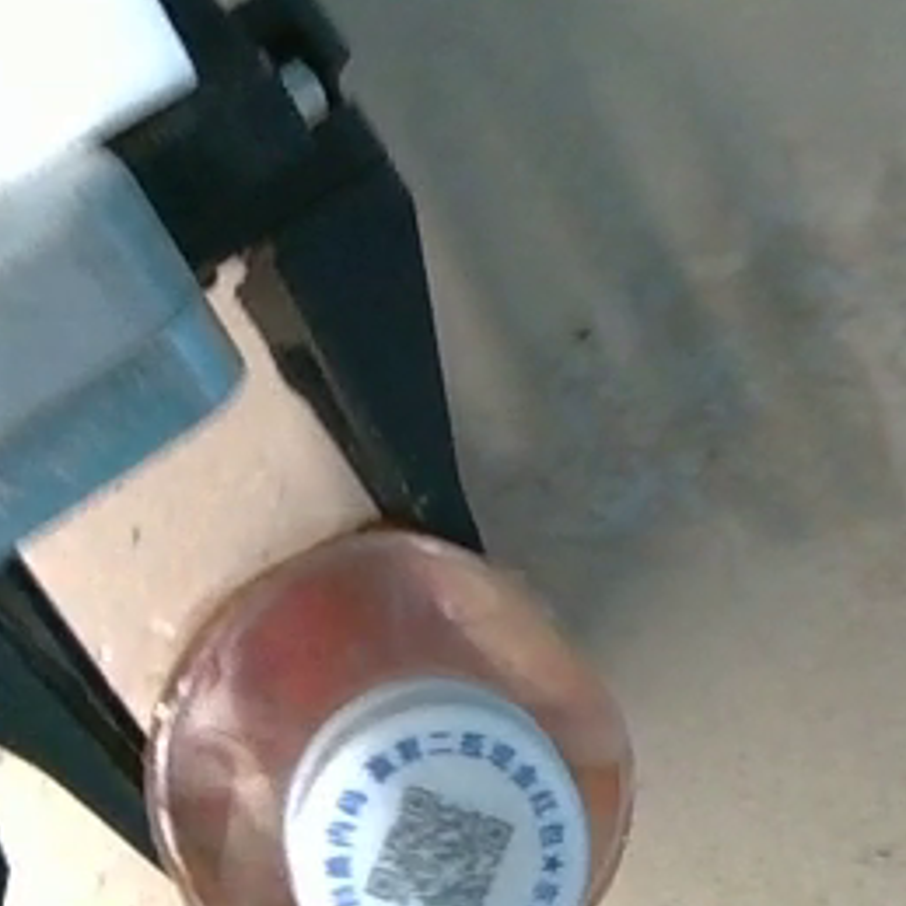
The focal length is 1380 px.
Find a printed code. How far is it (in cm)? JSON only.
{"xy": [446, 848], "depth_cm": 13.6}
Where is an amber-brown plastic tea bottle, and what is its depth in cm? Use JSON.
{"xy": [390, 778], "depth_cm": 13.5}
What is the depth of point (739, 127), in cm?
34.2
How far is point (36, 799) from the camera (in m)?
0.317
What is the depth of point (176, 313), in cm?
11.5
